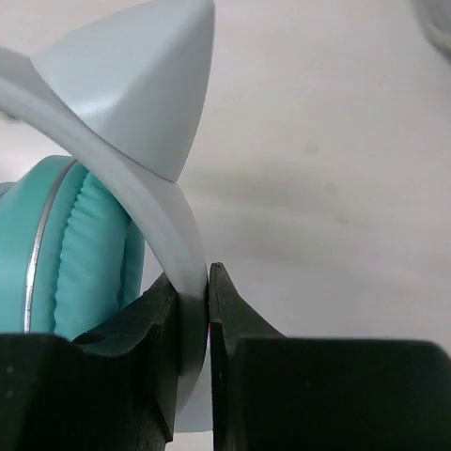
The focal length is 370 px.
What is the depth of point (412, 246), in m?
0.308
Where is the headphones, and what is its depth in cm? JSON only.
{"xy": [43, 254], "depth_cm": 9.1}
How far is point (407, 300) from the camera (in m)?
0.308
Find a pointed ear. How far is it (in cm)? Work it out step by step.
Pixel: (131, 72)
Edges: (38, 70), (205, 92)
Span in pixels = √((205 - 38)² + (92 - 70)²) = 168 px
Actual span ≈ 4.5 cm
Distance = focal length × actual span / span in pixels = 370 × 4.5 / 168 = 9.9 cm
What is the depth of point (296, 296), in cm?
31.1
